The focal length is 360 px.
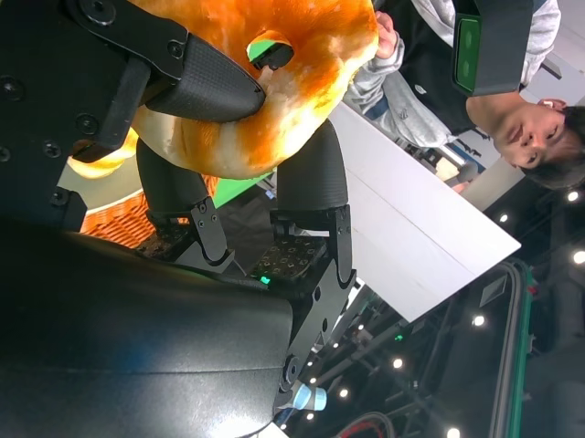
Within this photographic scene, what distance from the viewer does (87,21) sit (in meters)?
0.06

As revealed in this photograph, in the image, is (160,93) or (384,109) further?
(384,109)

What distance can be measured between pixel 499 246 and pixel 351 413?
461.3 centimetres

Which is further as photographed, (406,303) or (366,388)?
(366,388)

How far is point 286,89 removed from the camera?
0.10m

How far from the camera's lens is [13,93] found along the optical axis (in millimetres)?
55

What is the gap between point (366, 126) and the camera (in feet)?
7.41

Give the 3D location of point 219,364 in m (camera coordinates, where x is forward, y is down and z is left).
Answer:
(0.064, 0.027, 0.014)

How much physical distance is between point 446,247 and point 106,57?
2447 millimetres

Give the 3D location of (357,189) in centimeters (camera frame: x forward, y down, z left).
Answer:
(247.3, -20.1, -42.2)

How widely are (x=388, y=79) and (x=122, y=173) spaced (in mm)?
849

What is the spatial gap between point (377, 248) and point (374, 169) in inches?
23.76

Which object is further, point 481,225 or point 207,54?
point 481,225

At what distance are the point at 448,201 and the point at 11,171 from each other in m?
2.33

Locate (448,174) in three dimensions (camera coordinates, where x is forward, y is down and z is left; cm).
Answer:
(240.2, -29.6, -102.8)

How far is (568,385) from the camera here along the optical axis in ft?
8.44

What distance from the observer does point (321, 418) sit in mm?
5778

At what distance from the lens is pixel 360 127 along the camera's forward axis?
7.468 ft

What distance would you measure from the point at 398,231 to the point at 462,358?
2.49 metres

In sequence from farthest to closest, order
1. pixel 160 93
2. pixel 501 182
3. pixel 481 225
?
1. pixel 501 182
2. pixel 481 225
3. pixel 160 93

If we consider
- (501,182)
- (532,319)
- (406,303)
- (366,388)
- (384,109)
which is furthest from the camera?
(366,388)

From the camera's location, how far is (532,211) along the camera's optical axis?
4529 millimetres

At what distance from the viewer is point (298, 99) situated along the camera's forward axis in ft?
0.34
